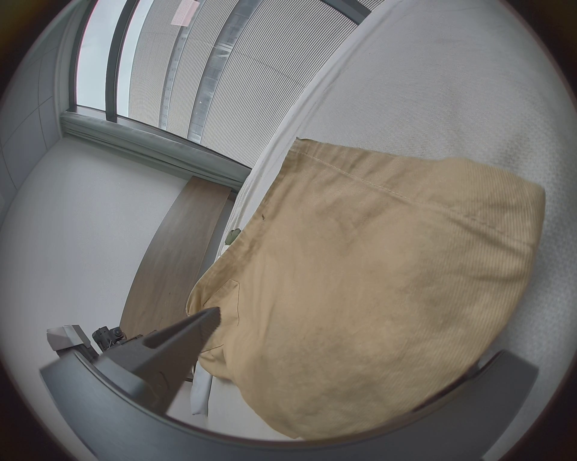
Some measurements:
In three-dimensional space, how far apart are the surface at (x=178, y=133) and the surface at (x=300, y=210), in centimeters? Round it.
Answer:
approx. 151 cm
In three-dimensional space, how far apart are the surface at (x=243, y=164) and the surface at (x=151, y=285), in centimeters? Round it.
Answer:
approx. 113 cm
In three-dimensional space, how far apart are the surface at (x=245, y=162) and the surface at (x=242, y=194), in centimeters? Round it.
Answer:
approx. 42 cm
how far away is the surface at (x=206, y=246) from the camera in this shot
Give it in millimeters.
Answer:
approx. 1018 mm
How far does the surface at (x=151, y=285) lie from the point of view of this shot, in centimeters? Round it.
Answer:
approx. 72 cm
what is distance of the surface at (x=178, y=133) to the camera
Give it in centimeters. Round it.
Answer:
approx. 102 cm
